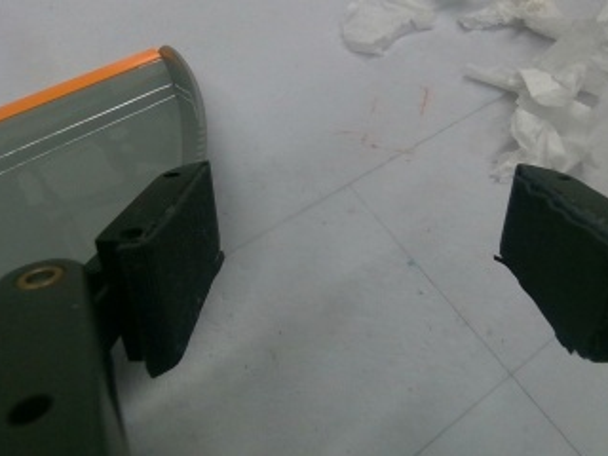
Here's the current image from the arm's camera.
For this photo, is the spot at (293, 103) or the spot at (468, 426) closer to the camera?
Of the spot at (293, 103) and the spot at (468, 426), nearest the camera position is the spot at (468, 426).
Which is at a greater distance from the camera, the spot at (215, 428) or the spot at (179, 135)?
Ranking the spot at (215, 428) and the spot at (179, 135) by depth, the farther comes out as the spot at (179, 135).
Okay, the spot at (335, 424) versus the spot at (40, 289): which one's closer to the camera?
Looking at the spot at (335, 424) and the spot at (40, 289), what sits nearer the lens is the spot at (40, 289).
